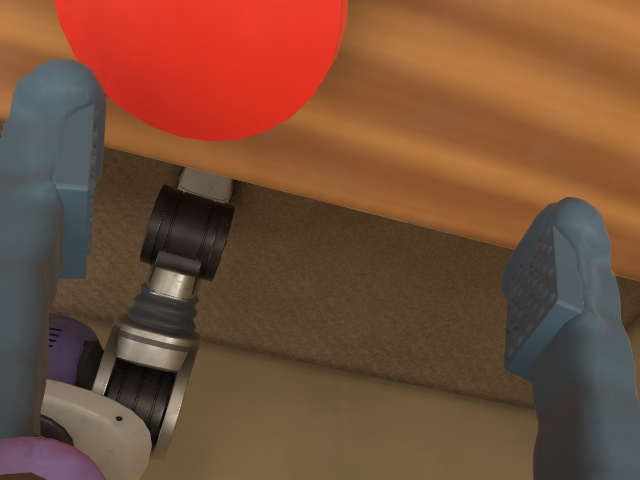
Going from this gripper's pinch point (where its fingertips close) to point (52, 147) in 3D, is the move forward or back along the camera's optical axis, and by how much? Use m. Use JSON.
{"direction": "back", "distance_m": 0.037}

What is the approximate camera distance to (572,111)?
26.0 centimetres

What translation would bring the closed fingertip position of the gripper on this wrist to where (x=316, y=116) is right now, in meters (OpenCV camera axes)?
(-0.003, -0.044, 0.129)

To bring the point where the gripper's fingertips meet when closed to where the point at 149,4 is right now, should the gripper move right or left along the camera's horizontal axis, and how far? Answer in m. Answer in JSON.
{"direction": "left", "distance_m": 0.039}

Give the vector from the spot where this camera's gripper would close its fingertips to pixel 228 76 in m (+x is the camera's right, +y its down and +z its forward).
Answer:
(-0.023, -0.025, 0.000)

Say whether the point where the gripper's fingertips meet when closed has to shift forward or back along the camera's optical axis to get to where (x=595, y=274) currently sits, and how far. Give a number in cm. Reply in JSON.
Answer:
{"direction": "back", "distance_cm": 1.8}

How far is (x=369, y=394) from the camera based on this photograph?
4.915 feet

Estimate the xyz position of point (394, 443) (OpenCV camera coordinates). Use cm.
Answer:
(18.5, 50.6, 140.2)

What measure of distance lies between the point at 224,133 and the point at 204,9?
3.2cm

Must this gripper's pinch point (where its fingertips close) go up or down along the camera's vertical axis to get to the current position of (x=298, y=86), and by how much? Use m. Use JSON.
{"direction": "up", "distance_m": 0.024}

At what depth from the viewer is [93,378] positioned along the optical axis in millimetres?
776

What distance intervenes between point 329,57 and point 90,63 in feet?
0.19

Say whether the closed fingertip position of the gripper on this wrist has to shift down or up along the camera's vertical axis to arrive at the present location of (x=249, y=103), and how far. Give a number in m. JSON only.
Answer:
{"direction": "up", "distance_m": 0.020}

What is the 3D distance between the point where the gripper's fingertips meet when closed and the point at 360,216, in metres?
1.09

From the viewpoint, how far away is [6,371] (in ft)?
0.21

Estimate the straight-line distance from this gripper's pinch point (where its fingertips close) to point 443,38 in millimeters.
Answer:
138

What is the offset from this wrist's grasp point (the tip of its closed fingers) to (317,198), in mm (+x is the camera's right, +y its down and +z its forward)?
(-3, -8, 162)

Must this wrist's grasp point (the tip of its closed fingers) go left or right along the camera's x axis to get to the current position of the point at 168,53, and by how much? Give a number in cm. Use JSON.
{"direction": "left", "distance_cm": 3.7}

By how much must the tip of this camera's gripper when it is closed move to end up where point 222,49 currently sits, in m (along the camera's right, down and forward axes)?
(-0.024, -0.031, -0.004)

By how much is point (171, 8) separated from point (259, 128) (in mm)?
36
